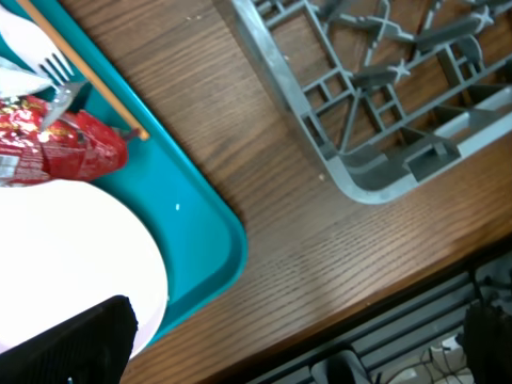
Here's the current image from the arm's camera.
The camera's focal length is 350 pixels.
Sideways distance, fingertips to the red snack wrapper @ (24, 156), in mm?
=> Just about 201 millimetres to the left.
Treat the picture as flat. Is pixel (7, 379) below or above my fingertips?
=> In the picture, pixel (7, 379) is below the fingertips.
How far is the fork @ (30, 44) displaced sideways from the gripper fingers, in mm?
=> Around 191 millimetres to the left.
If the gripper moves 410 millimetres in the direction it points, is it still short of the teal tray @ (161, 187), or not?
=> no
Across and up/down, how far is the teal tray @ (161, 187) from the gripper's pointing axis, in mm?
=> Go 114 millimetres to the left and 49 millimetres down.
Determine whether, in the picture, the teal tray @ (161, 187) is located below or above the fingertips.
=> In the picture, the teal tray @ (161, 187) is above the fingertips.
